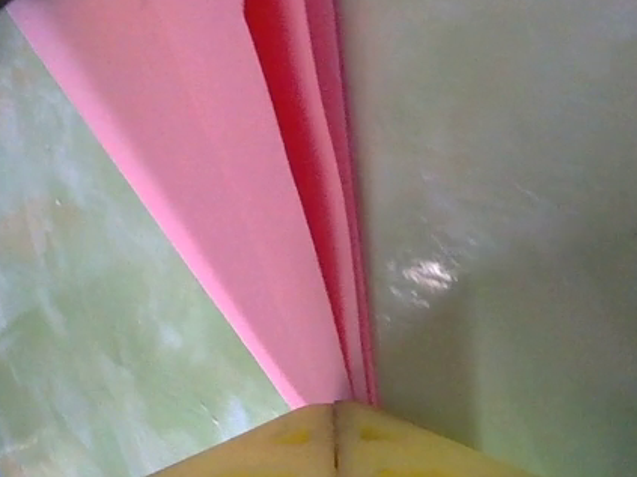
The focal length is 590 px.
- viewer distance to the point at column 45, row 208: 15.5 cm
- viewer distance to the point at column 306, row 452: 7.6 cm
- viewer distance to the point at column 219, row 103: 9.5 cm
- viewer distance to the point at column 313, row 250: 8.9 cm
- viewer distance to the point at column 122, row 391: 15.2 cm
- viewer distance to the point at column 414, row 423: 8.7 cm
